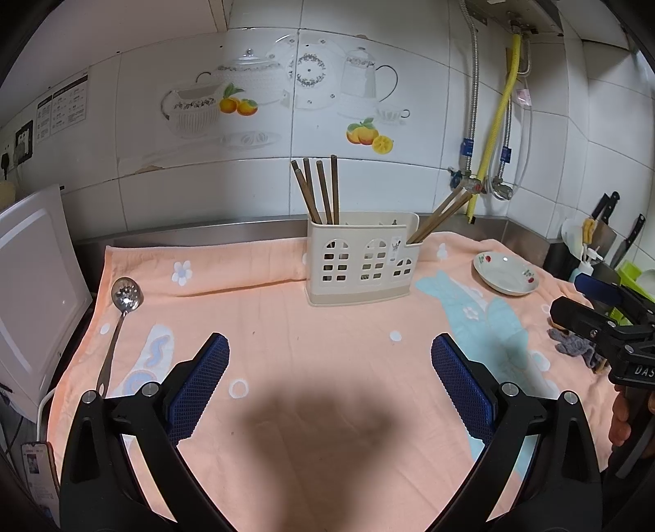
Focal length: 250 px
The actual distance between pixel (464, 383) and pixel (338, 109) is close to 445 millimeters.
The z-distance from the camera to pixel (464, 98) is 424 millimeters.
The camera is separated from pixel (353, 332) by 365 millimeters.
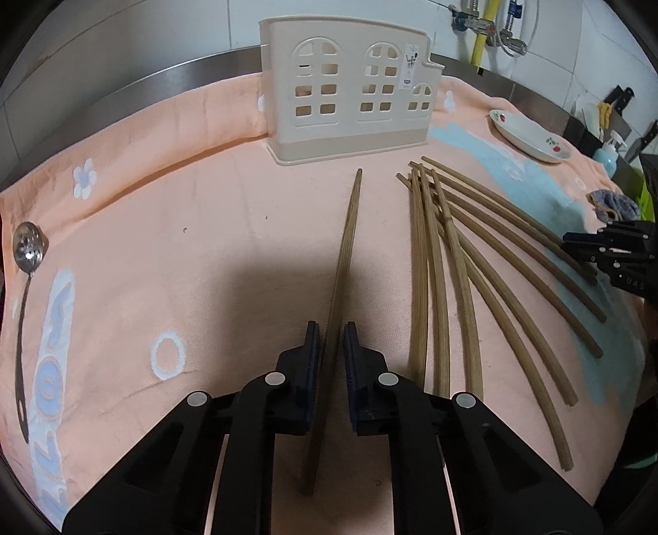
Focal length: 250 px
The actual distance between pixel (213, 148) and pixel (381, 54) is close to 197 millimeters.
The z-distance from the camera to pixel (420, 90) is 209 millimeters.
The camera is separated from pixel (528, 336) by 124 millimeters.
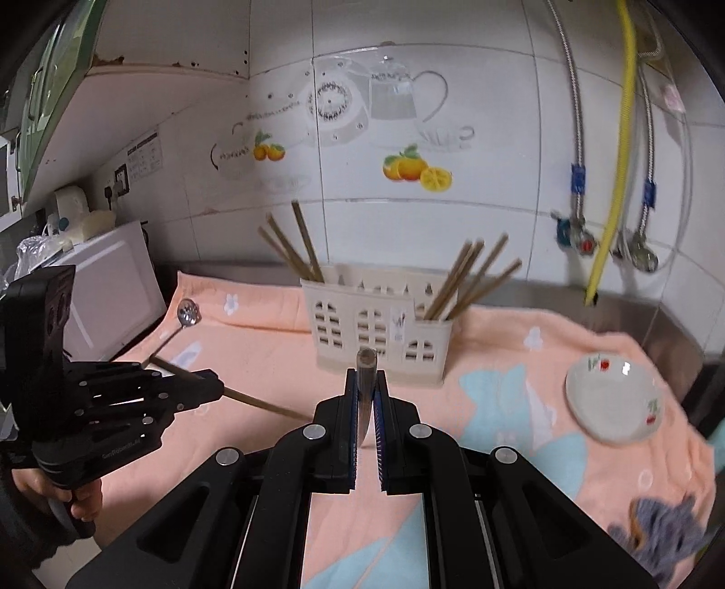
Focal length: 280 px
The actual distance between pixel (279, 517) and pixel (441, 521) is close to 33 millimeters.
The z-distance from the camera to pixel (441, 521) is 43 millimeters.
The camera is separated from pixel (279, 517) by 43 millimeters.
